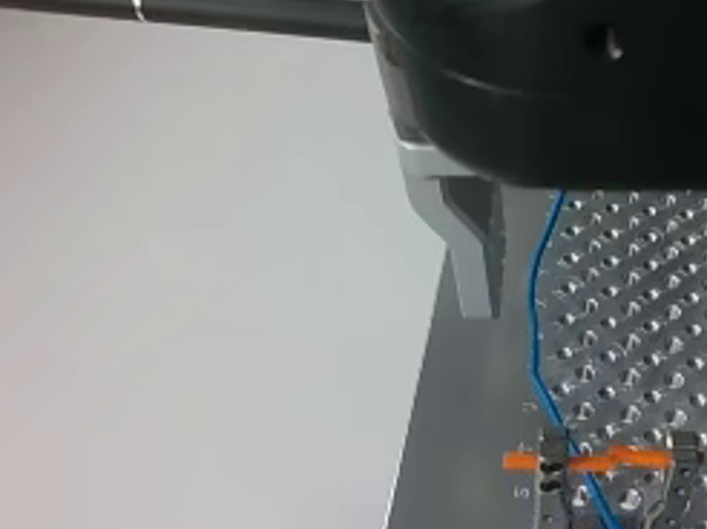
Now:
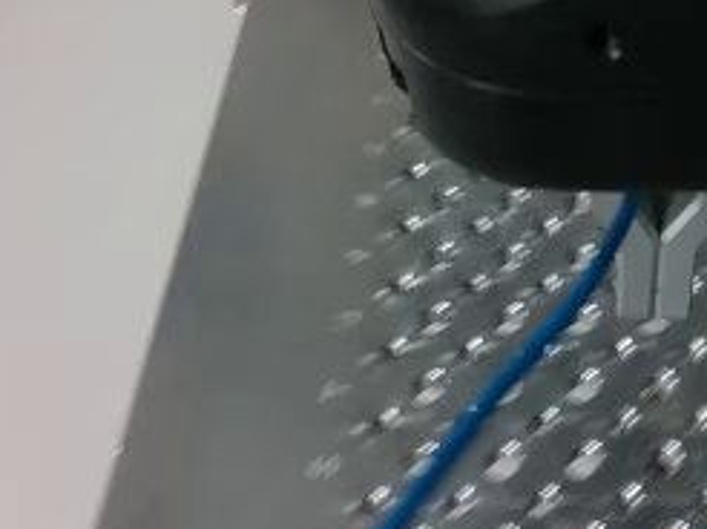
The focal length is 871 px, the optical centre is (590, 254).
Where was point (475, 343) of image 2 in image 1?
[608, 429]
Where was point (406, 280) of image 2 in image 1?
[564, 386]
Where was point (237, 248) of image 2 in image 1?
[459, 359]
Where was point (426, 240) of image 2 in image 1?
[576, 362]
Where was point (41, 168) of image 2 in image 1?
[332, 299]
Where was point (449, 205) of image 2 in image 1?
[590, 341]
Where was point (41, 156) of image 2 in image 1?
[331, 292]
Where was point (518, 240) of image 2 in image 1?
[634, 366]
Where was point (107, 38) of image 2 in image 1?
[368, 218]
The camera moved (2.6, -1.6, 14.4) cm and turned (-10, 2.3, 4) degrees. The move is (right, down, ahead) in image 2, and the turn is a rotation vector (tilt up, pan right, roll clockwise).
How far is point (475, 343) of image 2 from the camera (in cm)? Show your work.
Match in image 1: (608, 429)
Lens distortion: small
Corrected for the turn = (608, 429) rotated by (10, -2.3, -4) degrees = (580, 274)
Disparity in x = 580 - 475 = 105 px
Pixels from centre = 580 - 590 = -10 px
Depth = (focal length · move right - pixels from centre · move ahead) / disparity = (871 · 2.6 - (-10) · 14.4) / 105 = (2264.6 - (-144)) / 105 = 2408.6 / 105 = 22.9 cm
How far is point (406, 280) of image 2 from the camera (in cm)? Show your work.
Match in image 1: (564, 386)
Lens distortion: small
Corrected for the turn = (564, 386) rotated by (10, -2.3, -4) degrees = (533, 236)
Disparity in x = 533 - 406 = 127 px
Pixels from centre = 533 - 590 = -57 px
Depth = (focal length · move right - pixels from centre · move ahead) / disparity = (871 · 2.6 - (-57) · 14.4) / 127 = (2264.6 - (-820.8)) / 127 = 3085.4 / 127 = 24.3 cm
